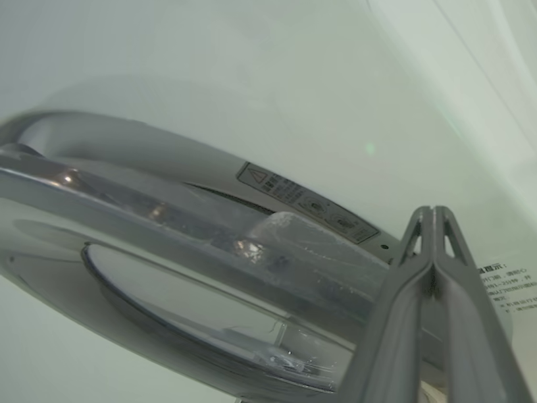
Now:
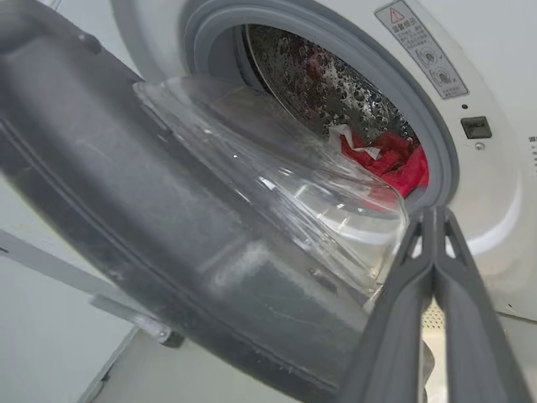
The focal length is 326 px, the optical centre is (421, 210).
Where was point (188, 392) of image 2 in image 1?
out of view
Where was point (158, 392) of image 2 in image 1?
out of view
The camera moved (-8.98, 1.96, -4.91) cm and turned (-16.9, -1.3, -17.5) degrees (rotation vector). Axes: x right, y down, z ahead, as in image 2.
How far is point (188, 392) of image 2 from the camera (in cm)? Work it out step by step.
In image 1: out of view, so can't triangulate
Depth ≈ 82.6 cm
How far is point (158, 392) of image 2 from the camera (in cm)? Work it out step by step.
In image 1: out of view, so can't triangulate
Depth ≈ 84.7 cm
